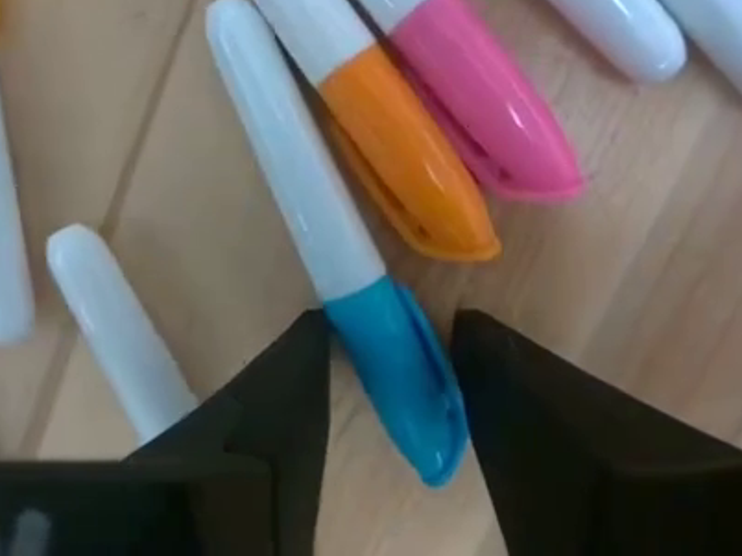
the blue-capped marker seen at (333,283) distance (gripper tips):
0.021 m
